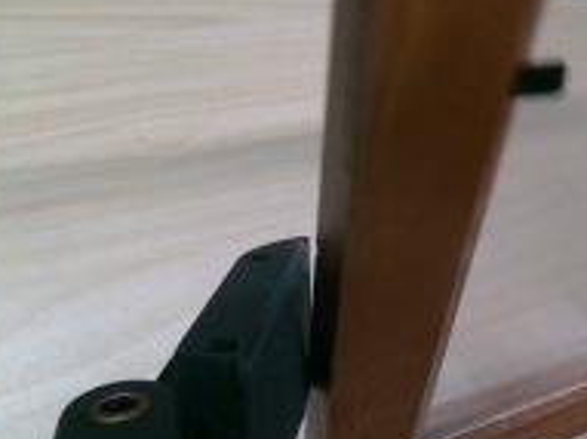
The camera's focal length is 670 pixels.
Depth of point 16,422 from the viewer?
A) 185 mm
B) 284 mm

A

How far is point 477,7 from where the picture was taken?
A) 40 mm
B) 62 mm

B

Taking depth into account, what's the distance between point 477,7 and point 367,167, in millimeters? A rough figure will do.

19 mm

What is the direct line distance between point 16,422 and point 459,50?
A) 55 mm
B) 164 mm
C) 32 mm
D) 95 mm

B

Measure how far point 407,308 and point 253,87 are from each other.
A) 455 mm
B) 302 mm
C) 201 mm

C

Please tell me the depth of point 422,41 as seen from the camera.
A) 64 mm
B) 96 mm
C) 42 mm

A

What's the camera depth reading for point 407,308?
A) 38 mm
B) 56 mm
C) 84 mm
D) 25 mm

C

What depth would a depth sensor at the camera report for point 253,87?
A) 544 mm
B) 273 mm

B

